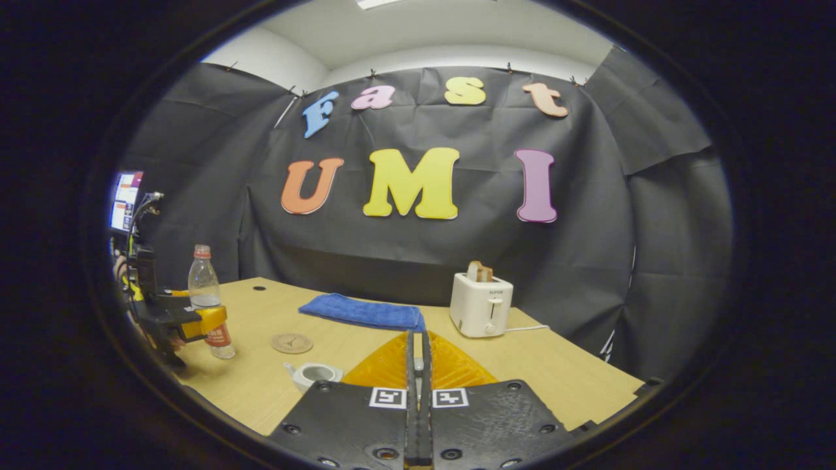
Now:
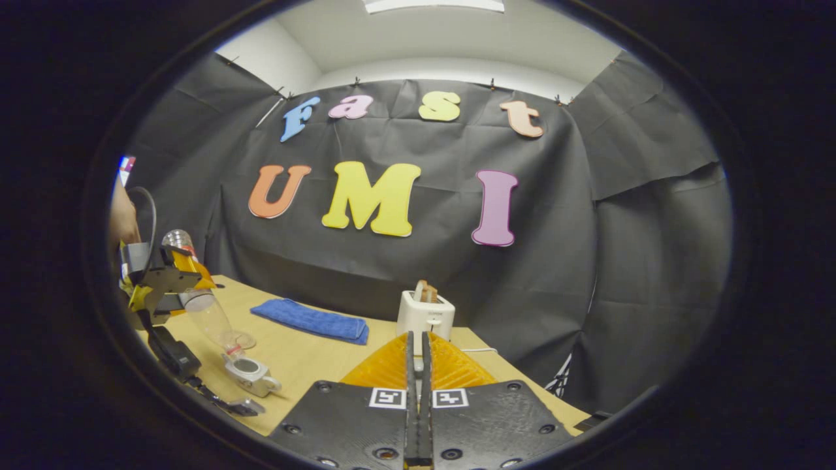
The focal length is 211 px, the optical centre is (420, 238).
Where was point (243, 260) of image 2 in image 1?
[282, 259]
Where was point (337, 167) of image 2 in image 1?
[372, 156]
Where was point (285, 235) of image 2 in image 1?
[324, 229]
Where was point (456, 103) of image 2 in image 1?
[480, 87]
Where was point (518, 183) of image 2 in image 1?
[555, 160]
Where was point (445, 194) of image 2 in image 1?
[486, 174]
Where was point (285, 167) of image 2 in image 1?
[315, 162]
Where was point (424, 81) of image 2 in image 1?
[443, 68]
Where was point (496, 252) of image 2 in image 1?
[540, 230]
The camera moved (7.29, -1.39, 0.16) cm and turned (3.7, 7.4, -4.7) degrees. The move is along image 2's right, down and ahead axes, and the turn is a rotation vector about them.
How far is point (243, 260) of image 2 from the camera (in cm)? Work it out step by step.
In image 1: (282, 259)
Lens distortion: too large to triangulate
Estimated depth ≈ 68.8 cm
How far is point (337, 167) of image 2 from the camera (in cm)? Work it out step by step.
In image 1: (372, 156)
Lens distortion: too large to triangulate
Estimated depth ≈ 78.8 cm
